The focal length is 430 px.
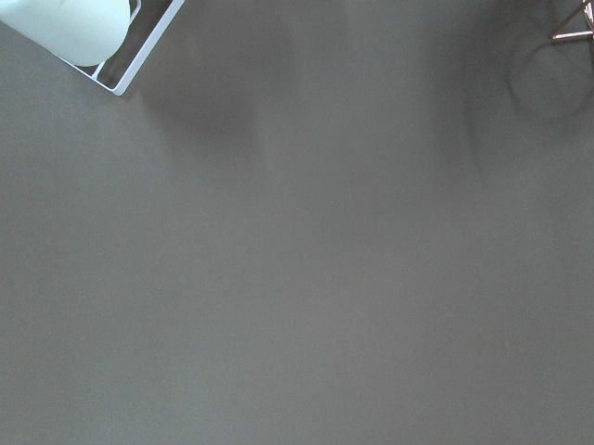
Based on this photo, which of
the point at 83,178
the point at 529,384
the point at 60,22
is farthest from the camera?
the point at 83,178

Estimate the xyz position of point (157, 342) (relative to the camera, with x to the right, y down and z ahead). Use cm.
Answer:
(-12.9, 10.9, 39.8)

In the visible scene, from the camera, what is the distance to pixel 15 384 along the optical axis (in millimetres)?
403

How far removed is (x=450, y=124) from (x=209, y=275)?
0.853 ft

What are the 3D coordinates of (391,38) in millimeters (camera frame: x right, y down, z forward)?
(86, -172, 397)

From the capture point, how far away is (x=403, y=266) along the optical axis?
39.0 cm

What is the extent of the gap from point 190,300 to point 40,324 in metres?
0.145

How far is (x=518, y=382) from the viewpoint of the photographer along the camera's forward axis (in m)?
0.381

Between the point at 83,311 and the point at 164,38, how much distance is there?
267 millimetres

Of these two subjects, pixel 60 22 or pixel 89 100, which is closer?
pixel 60 22

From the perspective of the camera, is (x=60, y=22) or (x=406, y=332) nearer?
(x=60, y=22)

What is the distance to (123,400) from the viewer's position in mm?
397

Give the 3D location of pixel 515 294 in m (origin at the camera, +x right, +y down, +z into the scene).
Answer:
(0.194, 0.062, 0.384)

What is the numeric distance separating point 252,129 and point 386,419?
0.290 meters

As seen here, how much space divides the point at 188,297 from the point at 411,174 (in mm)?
233

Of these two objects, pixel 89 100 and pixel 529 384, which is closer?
pixel 529 384

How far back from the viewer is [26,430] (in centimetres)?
40.1

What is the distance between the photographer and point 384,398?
38.6 centimetres

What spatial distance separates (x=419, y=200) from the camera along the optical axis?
0.391 metres

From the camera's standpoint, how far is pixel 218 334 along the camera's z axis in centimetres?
39.6

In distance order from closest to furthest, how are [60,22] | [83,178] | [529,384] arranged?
[60,22] < [529,384] < [83,178]

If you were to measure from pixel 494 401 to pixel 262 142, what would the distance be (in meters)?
0.312

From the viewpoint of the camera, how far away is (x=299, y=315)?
15.46 inches
